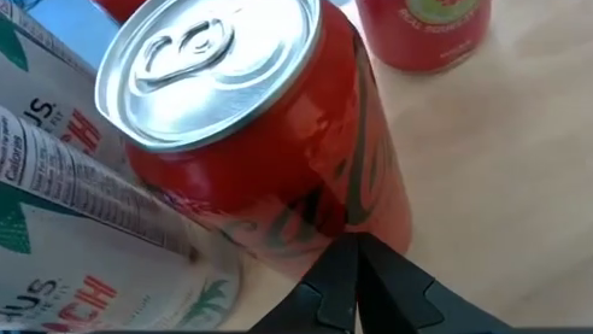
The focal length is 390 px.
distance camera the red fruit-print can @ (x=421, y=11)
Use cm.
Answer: 16.4cm
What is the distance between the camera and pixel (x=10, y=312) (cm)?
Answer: 10.2cm
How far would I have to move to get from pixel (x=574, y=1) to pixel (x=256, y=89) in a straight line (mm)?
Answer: 204mm
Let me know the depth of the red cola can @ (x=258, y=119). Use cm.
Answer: 7.8cm
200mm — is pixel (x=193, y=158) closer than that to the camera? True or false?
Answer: true
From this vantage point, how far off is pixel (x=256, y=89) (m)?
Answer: 0.078m
